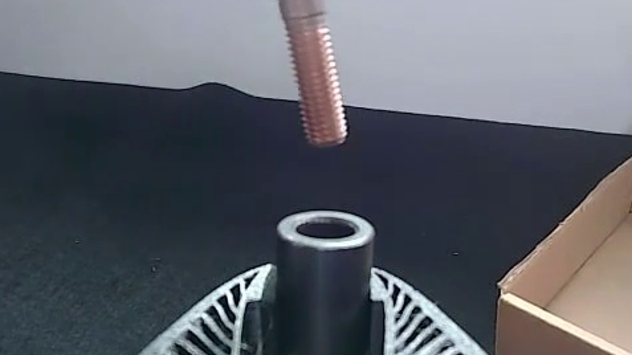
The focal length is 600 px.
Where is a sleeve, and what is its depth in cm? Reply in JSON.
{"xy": [323, 333], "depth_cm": 12.0}
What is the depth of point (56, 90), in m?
0.584
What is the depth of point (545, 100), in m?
0.447
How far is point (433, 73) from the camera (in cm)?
46.5
